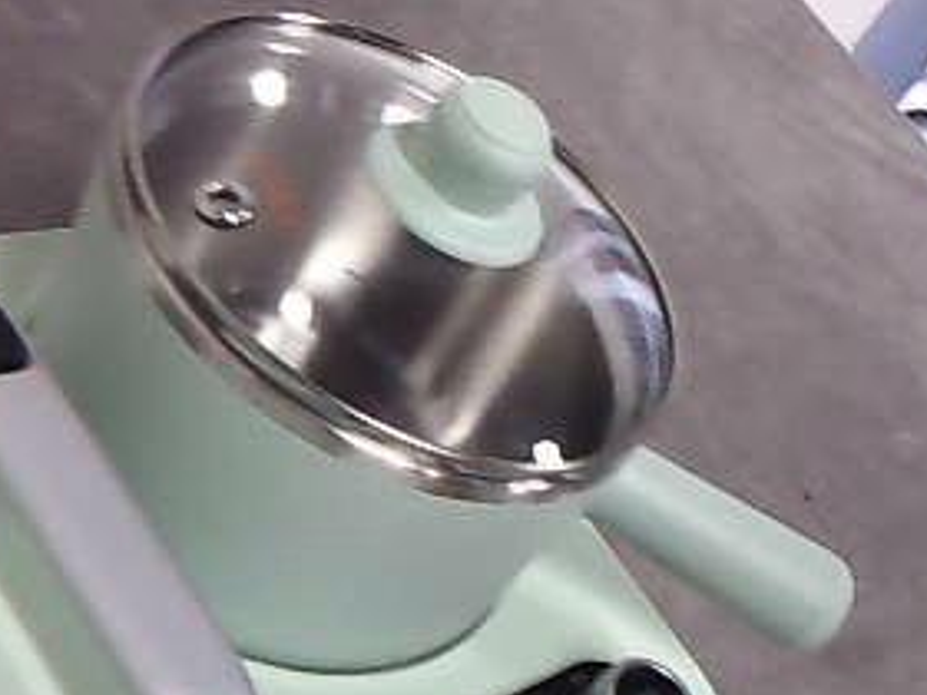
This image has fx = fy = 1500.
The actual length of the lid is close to 15.4 centimetres.
